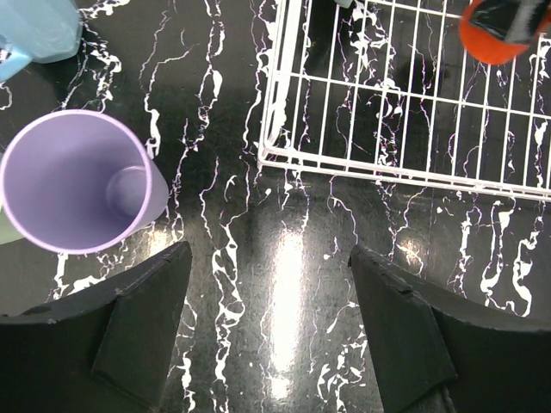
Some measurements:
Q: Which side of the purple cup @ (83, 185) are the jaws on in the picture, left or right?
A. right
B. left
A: A.
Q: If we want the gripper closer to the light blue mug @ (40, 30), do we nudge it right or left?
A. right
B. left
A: B.
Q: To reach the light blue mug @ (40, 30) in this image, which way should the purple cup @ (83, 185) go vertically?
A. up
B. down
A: A.
